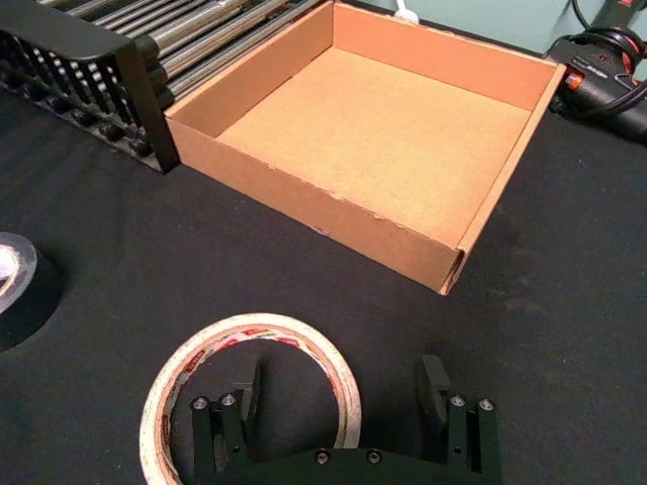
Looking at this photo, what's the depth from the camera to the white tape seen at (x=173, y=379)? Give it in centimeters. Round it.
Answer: 18cm
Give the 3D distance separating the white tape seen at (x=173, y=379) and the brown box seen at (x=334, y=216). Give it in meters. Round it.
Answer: 0.11m
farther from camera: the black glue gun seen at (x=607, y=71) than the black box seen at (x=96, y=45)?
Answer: yes
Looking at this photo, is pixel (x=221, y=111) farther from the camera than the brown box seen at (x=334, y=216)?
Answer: yes
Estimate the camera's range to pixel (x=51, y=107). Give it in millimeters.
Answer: 301mm
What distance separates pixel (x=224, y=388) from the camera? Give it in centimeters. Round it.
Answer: 18cm
